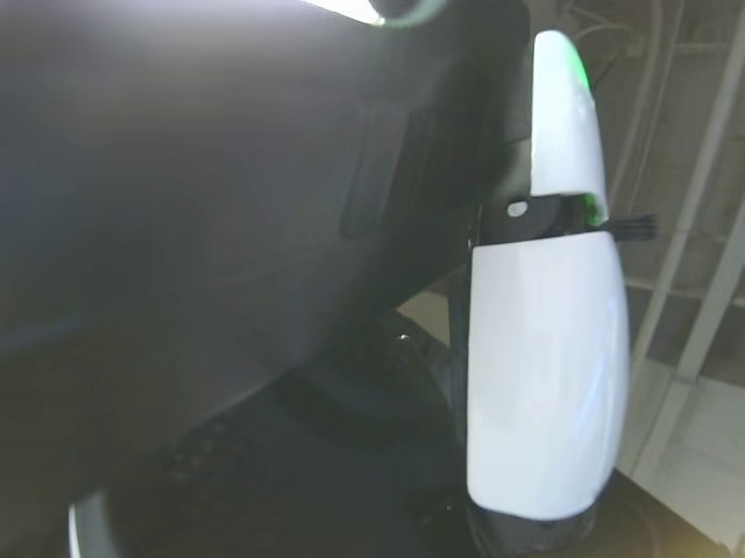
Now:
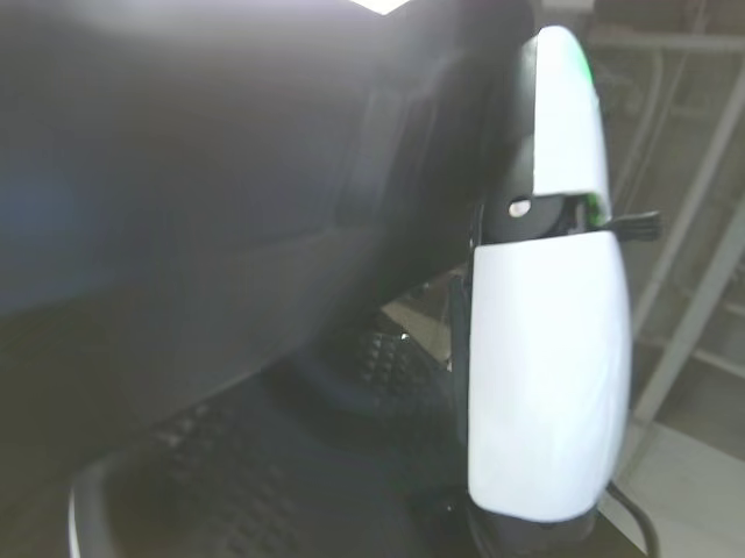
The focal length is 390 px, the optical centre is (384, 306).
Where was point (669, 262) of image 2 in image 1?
[695, 210]
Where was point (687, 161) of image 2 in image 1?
[702, 99]
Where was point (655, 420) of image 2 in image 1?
[701, 374]
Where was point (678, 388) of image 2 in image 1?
[721, 340]
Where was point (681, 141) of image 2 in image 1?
[693, 79]
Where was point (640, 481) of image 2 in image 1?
[693, 439]
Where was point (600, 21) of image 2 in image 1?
out of view
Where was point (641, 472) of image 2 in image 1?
[693, 430]
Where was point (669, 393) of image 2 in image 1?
[713, 346]
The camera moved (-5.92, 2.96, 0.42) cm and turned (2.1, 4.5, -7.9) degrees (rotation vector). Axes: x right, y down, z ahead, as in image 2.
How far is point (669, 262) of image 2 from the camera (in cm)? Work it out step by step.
Same point in image 1: (695, 210)
Lens distortion: too large to triangulate
Depth ≈ 181.1 cm
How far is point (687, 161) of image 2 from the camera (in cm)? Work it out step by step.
Same point in image 1: (702, 99)
Lens distortion: too large to triangulate
Depth ≈ 193.2 cm
